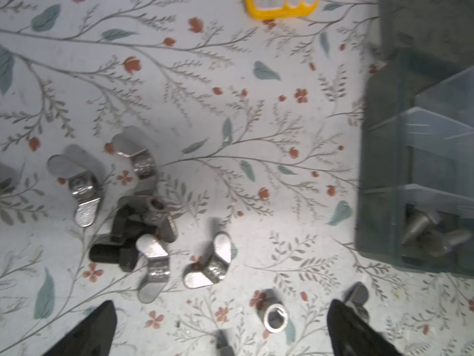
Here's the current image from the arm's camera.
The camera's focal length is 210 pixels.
Query: For alignment with the floral table cover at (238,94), would you move the gripper left or right?
a) left
b) right
Result: b
Query: what's the forward distance to the floral table cover from the fingertips along the approach axis
a) 9 centimetres
b) 17 centimetres
c) 68 centimetres
d) 34 centimetres
Result: b
Query: Determine, in the wrist camera frame, whether the TCP must shift up or down to point straight at the floral table cover.
a) down
b) up
Result: b
